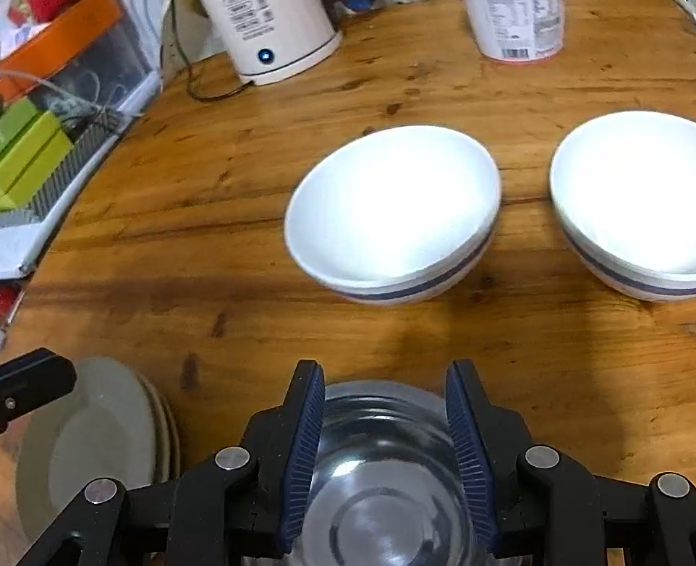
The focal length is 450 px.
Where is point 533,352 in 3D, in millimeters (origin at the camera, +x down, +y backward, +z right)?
(36, -208, 92)

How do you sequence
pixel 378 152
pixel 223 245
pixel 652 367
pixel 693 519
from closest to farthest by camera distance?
pixel 693 519
pixel 652 367
pixel 378 152
pixel 223 245

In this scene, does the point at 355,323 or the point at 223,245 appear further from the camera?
the point at 223,245

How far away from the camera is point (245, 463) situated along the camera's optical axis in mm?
78

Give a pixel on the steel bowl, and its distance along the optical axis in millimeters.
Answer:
(381, 532), 183 millimeters

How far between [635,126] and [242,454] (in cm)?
23.7

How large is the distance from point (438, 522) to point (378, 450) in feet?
0.14

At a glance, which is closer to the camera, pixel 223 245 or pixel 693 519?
pixel 693 519

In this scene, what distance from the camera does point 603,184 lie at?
0.653 feet

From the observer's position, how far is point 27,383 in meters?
0.16

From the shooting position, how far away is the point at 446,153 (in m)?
0.23

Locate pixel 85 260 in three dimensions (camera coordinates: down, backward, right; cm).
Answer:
(-1.9, -41.6, -28.2)

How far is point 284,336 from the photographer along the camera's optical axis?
269mm

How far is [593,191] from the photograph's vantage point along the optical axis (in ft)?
0.64

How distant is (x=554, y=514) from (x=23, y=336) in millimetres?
507

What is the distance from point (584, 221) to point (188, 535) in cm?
19.7

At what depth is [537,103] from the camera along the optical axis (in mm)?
316

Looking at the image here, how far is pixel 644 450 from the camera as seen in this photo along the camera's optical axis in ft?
0.52
